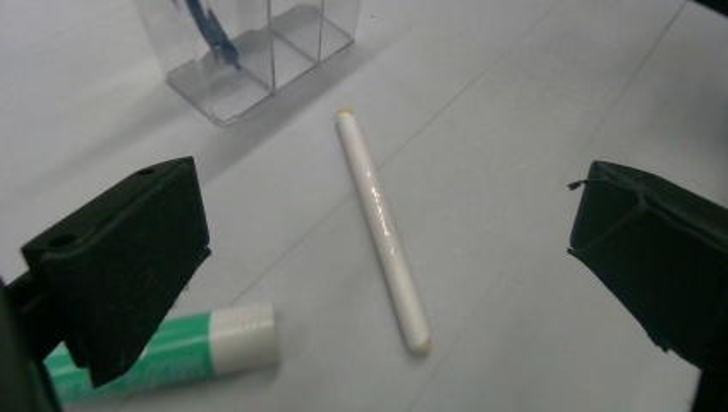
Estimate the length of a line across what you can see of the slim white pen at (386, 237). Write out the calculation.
Real span ≈ 14.6 cm
Edges: (346, 109), (423, 355)
Apparent span = √((423 - 346)² + (355 - 109)²) = 258 px
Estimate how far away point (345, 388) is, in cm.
16.1
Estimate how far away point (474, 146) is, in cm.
24.2
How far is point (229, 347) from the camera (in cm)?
14.4
